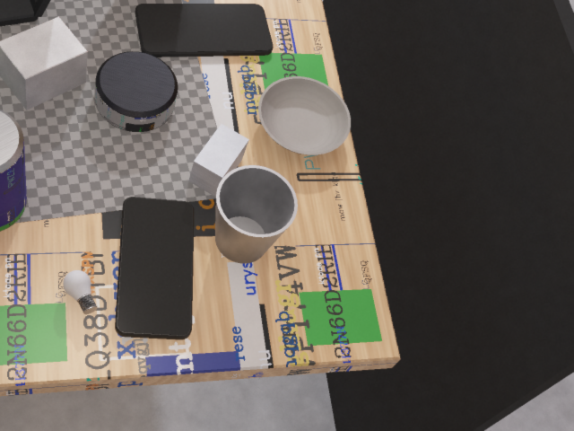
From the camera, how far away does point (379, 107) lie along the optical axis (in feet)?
4.74

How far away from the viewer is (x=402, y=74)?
4.436 feet

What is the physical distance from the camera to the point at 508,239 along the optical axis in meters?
1.06

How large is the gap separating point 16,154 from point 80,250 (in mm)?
128

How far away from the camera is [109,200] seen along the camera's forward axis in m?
0.87

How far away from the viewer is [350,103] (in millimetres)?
1579

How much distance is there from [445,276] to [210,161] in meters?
0.48

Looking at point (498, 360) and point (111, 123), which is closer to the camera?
point (111, 123)

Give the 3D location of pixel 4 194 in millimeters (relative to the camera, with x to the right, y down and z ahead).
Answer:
(-249, -19, 771)

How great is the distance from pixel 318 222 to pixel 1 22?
401 mm

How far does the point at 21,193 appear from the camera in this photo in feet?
2.63

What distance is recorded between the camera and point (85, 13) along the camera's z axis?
977mm

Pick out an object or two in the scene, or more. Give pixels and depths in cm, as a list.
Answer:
- cup [252, 212]: 88.4 cm
- can [135, 92]: 89.7 cm

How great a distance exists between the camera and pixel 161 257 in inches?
33.18

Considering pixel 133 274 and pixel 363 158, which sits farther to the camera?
pixel 363 158

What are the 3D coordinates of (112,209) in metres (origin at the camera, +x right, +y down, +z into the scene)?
(-0.173, -0.006, 0.865)

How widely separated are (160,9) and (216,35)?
0.07 metres

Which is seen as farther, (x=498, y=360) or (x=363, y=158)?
(x=363, y=158)
